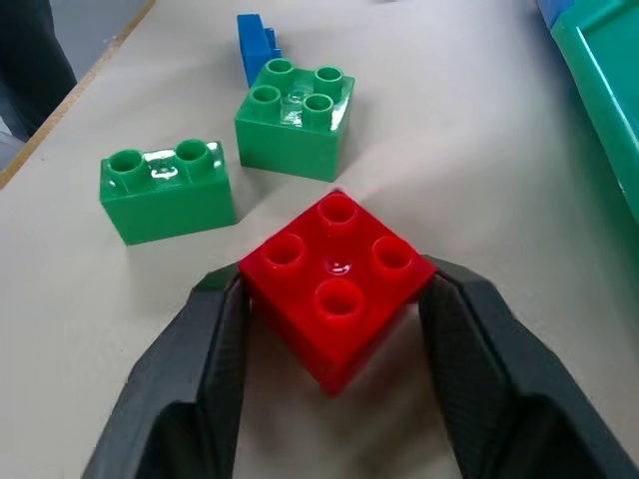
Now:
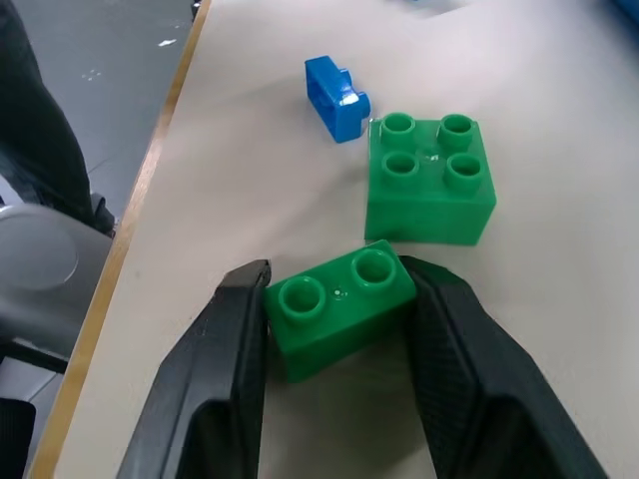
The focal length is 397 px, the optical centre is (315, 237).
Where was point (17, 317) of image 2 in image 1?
out of view
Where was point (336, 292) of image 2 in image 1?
moved
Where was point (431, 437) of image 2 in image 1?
on the gripper
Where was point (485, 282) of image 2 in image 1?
hidden
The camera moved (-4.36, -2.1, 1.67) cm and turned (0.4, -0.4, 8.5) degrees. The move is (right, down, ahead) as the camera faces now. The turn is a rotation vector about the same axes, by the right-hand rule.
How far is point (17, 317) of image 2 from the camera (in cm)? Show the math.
In image 1: out of view, so can't triangulate
Estimated depth ~ 23.8 cm
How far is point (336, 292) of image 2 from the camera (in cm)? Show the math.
In image 1: it moved, so can't triangulate
Estimated depth ~ 8.1 cm
